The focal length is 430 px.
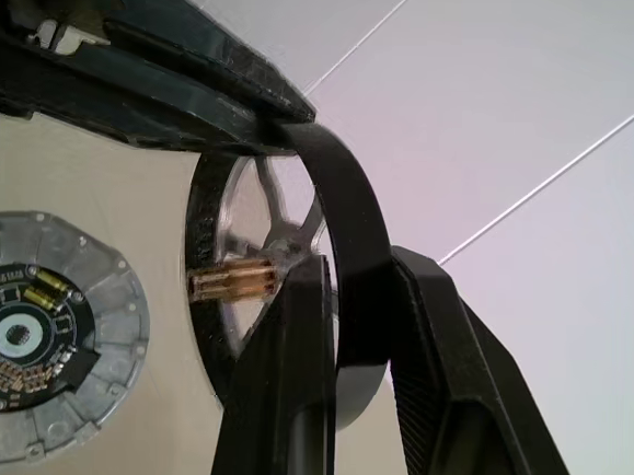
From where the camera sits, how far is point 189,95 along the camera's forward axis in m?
0.082

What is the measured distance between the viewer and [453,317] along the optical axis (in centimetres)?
6.7

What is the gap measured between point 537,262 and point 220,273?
492 millimetres

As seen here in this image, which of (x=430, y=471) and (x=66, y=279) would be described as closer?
(x=430, y=471)

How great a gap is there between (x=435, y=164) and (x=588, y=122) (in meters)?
0.191

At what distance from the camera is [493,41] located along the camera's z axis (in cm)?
60.7

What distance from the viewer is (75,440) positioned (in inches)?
5.98

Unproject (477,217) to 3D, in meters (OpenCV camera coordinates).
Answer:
(0.211, -0.027, 0.564)

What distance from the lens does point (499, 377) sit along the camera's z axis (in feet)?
0.201

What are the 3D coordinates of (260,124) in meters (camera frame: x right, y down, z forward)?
(-0.012, -0.025, 0.094)

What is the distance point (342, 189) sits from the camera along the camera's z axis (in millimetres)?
83

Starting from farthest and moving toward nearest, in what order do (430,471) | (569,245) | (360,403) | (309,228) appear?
1. (569,245)
2. (309,228)
3. (360,403)
4. (430,471)

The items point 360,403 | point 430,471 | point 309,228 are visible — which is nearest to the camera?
point 430,471

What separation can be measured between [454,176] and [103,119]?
0.563 metres

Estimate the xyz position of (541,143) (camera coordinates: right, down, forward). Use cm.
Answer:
(28.7, -12.0, 54.7)

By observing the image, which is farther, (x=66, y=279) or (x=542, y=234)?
(x=542, y=234)

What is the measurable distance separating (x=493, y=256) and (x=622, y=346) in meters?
0.165

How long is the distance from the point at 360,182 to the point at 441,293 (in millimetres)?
27

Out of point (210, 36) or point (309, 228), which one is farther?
point (309, 228)

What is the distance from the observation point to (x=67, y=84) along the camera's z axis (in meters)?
0.077

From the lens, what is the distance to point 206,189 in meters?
0.148

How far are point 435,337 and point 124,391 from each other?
0.137 meters

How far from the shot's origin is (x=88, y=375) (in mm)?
155
